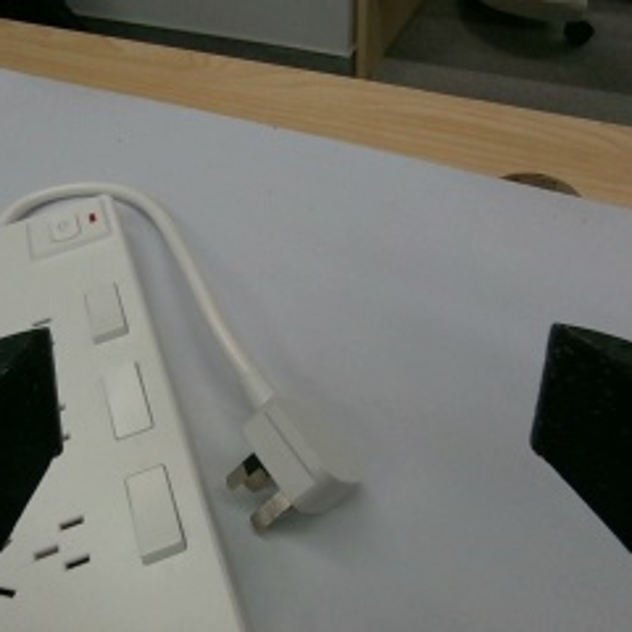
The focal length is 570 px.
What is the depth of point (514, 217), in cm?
27.2
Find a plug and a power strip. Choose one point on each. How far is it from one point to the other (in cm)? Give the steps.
Plug: pixel (298, 464), depth: about 17.4 cm
Power strip: pixel (109, 562), depth: about 17.2 cm
Offset in the image plane: about 6.4 cm
Depth offset = 17.4 - 17.2 = 0.2 cm
Total distance = sqrt(offset in the image plane^2 + depth offset^2) = sqrt(6.4^2 + 0.2^2) = 6.4 cm
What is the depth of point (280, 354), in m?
0.241
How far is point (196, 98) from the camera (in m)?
0.411
